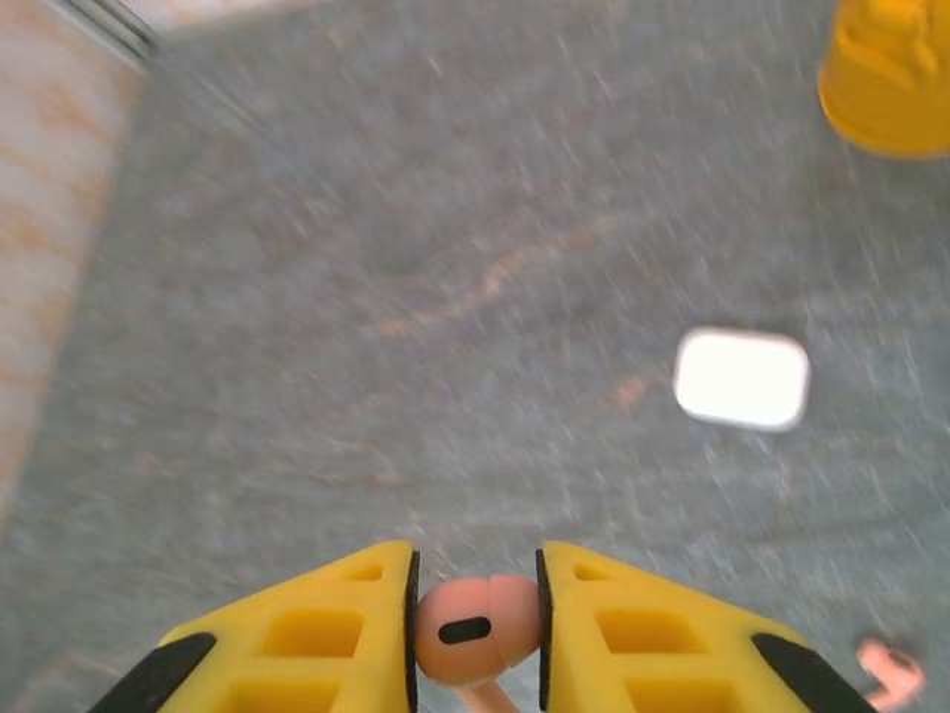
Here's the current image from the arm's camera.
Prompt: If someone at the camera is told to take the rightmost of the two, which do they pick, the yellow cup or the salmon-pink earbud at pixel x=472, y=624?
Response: the yellow cup

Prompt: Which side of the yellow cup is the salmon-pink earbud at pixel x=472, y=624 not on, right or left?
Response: right

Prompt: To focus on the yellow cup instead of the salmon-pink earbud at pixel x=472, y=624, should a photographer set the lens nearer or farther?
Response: farther

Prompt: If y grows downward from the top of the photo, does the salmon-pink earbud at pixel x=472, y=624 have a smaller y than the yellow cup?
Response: no

